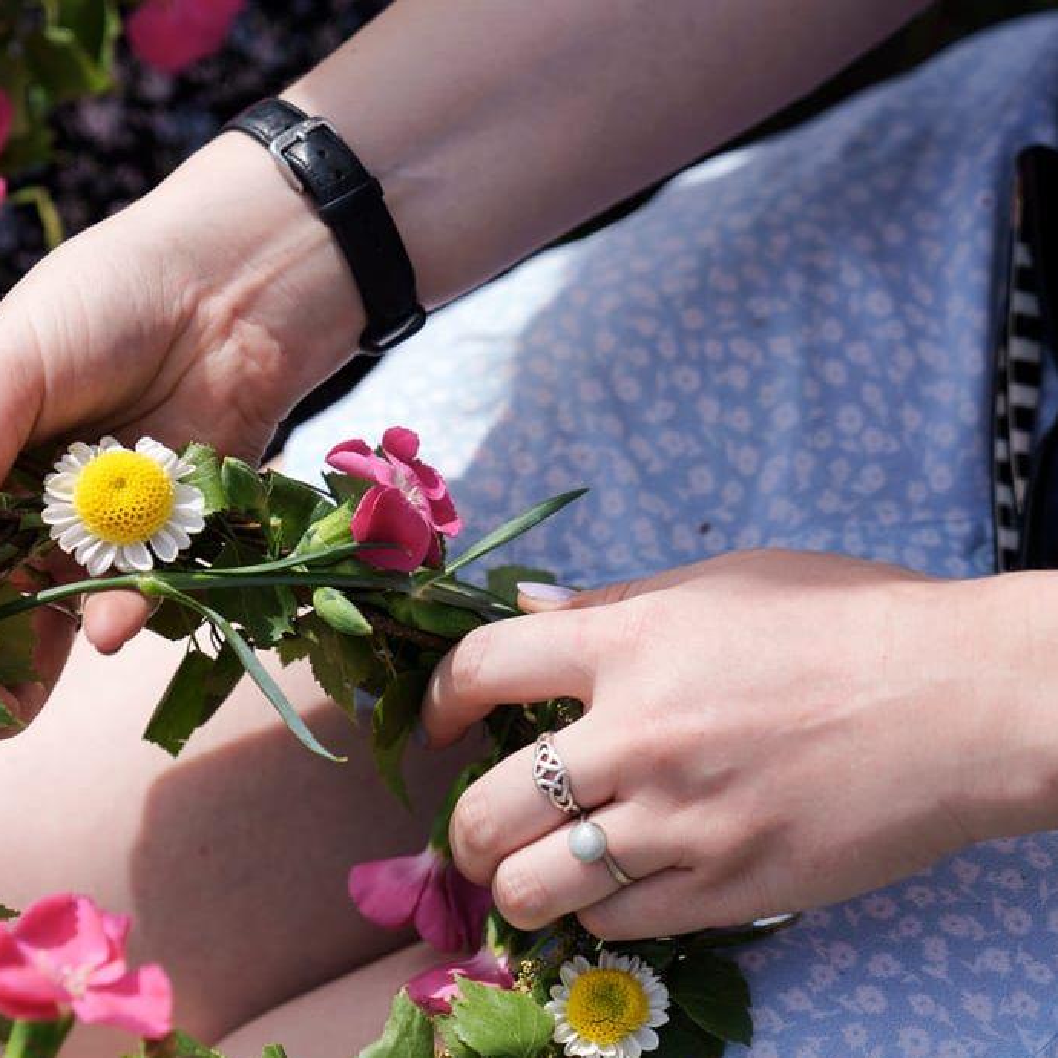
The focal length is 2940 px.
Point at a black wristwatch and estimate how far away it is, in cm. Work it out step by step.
Location: (344, 215)
Edges: (275, 100), (413, 335)
Span in the image = sqrt((413 - 275)**2 + (335 - 100)**2) = 273 px
True span ~ 7.3 cm
Depth = focal length * true span / span in the image = 2940 * 7.3 / 273 = 78.6 cm
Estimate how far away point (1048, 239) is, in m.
0.81
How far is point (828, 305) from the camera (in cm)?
84.6
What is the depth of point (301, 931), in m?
0.82
